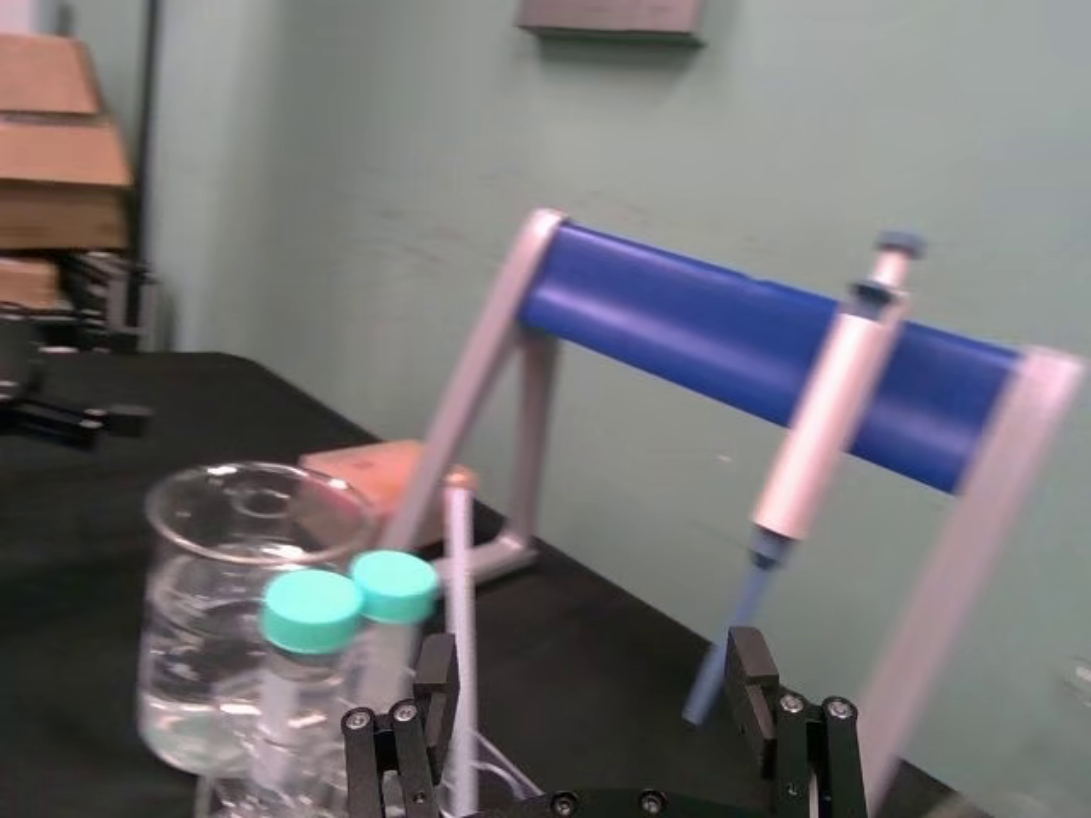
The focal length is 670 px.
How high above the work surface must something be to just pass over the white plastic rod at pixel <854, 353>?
29.6 cm

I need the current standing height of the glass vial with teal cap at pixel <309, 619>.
12.2 cm

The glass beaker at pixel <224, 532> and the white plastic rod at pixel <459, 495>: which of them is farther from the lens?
the glass beaker

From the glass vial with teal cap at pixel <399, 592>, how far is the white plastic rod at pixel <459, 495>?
5.9 cm

